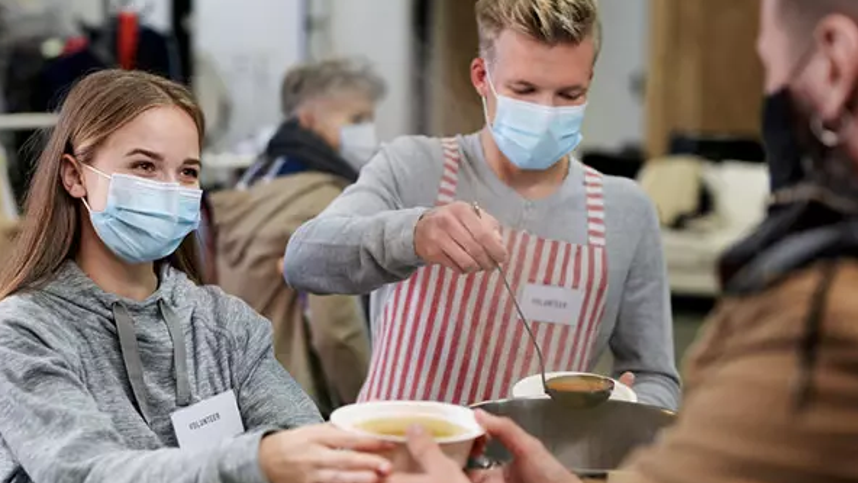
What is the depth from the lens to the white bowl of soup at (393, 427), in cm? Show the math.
Opposite edges: (332, 424), (480, 424)
Actual span across the line of sight ≈ 14.7 cm
Span in the image = 480 - 332 = 148 px
Focal length ≈ 1280 px
Depth = focal length · actual span / span in the image = 1280 · 14.7 / 148 = 127.1 cm
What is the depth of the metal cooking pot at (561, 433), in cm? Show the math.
Opposite edges: (472, 408), (671, 411)
Actual span across the line of sight ≈ 22.2 cm
Span in the image = √((671 - 472)² + (411 - 408)²) = 199 px
Depth = focal length · actual span / span in the image = 1280 · 22.2 / 199 = 142.8 cm
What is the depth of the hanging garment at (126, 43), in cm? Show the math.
Opposite edges: (129, 11), (126, 69)
Actual span across the line of sight ≈ 26.5 cm
Span in the image = √((129 - 126)² + (69 - 11)²) = 58 px
Depth = focal length · actual span / span in the image = 1280 · 26.5 / 58 = 584.8 cm
